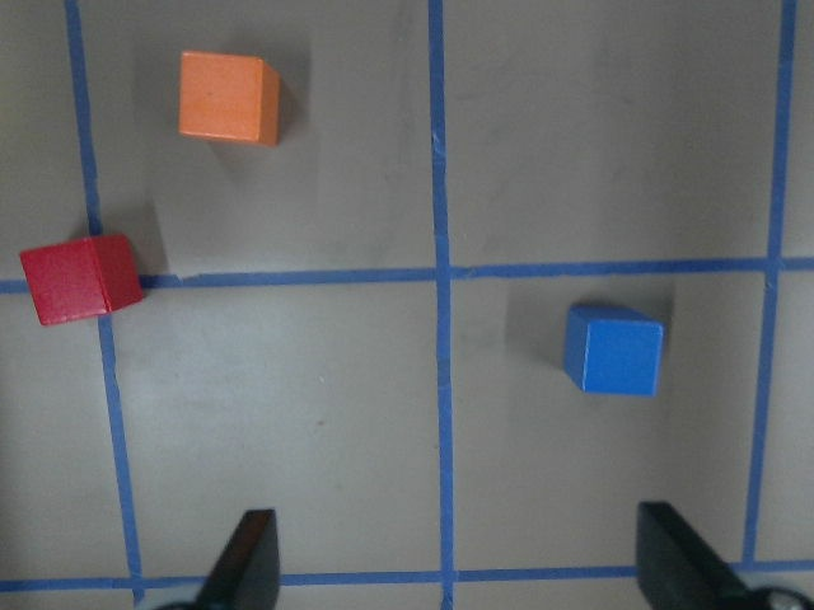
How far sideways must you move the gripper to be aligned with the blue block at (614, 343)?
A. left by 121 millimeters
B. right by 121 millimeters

B.

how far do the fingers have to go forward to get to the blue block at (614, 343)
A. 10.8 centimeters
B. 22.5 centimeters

B.

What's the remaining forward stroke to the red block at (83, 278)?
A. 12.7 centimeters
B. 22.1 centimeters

B.

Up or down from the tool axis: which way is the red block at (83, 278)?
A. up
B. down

A.

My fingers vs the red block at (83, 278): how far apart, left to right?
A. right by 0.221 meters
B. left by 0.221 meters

B.

